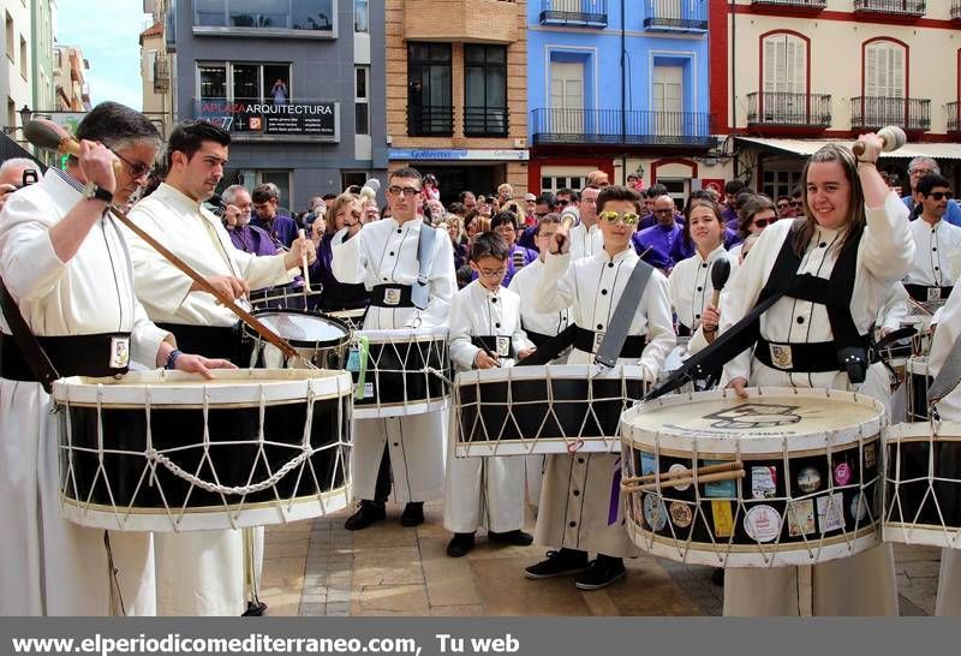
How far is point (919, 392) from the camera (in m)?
4.73
